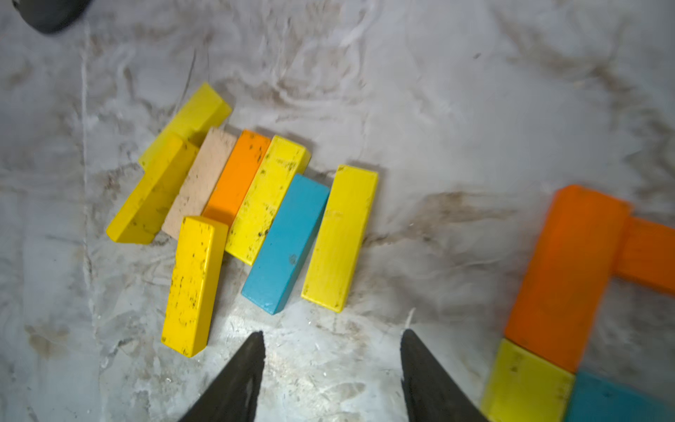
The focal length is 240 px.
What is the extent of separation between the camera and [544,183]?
0.488 ft

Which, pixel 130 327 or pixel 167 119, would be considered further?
pixel 167 119

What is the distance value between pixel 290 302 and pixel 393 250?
8.2cm

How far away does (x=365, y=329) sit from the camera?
15.8cm

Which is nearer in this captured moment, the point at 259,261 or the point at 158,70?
the point at 259,261

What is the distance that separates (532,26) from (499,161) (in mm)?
97

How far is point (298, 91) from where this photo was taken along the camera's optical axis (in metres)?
0.201

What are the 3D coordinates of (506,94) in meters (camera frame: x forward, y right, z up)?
(0.163, 0.120, 0.074)

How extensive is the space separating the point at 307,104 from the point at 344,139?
4.5cm

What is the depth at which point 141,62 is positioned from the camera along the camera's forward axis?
252mm

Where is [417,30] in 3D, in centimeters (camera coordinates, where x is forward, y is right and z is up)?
(18.6, 6.7, 13.1)

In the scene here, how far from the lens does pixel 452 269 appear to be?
15.2cm

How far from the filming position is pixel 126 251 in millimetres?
213

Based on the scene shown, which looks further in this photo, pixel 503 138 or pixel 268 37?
pixel 268 37

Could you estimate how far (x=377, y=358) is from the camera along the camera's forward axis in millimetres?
153

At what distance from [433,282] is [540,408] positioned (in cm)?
7.2

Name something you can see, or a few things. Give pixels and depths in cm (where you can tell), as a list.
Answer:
- yellow plank (525, 379): 12.2 cm
- blue plank (617, 401)

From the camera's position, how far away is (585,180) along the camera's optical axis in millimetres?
144
